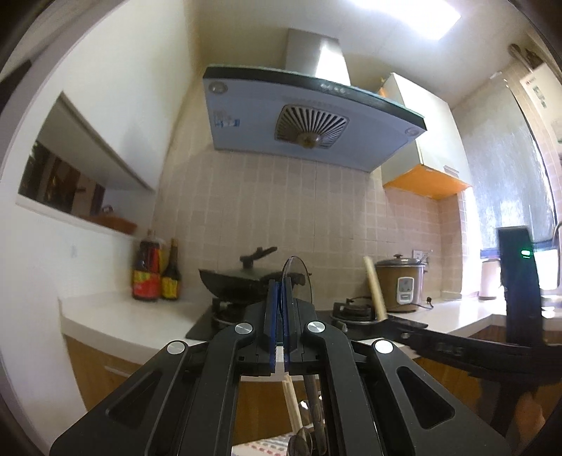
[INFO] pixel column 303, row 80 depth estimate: 60.9cm
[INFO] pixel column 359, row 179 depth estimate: 116.5cm
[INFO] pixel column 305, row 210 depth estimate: 107.6cm
